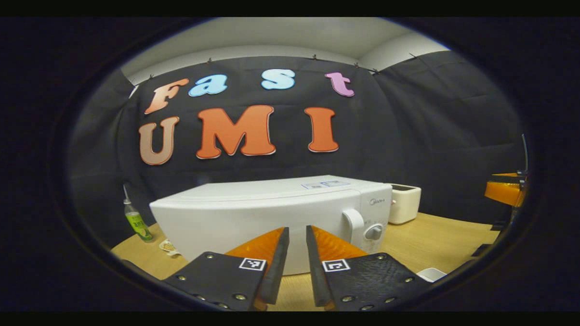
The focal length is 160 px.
The white microwave oven at (274, 212) and the surface at (236, 209) are 45 millimetres apart.
The surface at (367, 174) lies at roughly 834 millimetres from the camera.
Of the surface at (268, 107) and the white microwave oven at (274, 212), nearest the camera position is the white microwave oven at (274, 212).
The real-world distance between the surface at (278, 75) and the surface at (376, 151) is approximately 795 millimetres.
The depth of the surface at (385, 137) is 868 millimetres.
As the crow flies, the surface at (385, 137) to the surface at (367, 174) is 321 millimetres.
The vector from the surface at (268, 107) to the surface at (283, 211) has a length of 674 millimetres.
For the surface at (283, 211) versus the surface at (376, 151), the deeper object is the surface at (376, 151).
